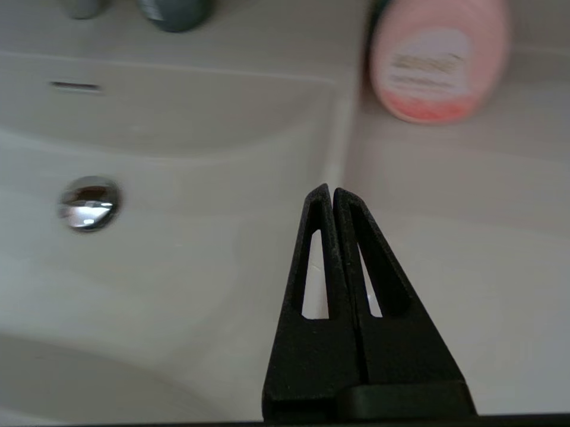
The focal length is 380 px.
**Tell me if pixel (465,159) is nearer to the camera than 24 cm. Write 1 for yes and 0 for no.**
0

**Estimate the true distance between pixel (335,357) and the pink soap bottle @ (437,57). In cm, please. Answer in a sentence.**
Going straight from pixel (335,357) to the pink soap bottle @ (437,57) covers 29.1 cm.

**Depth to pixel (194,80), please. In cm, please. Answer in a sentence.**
Pixel (194,80) has a depth from the camera of 37.7 cm.

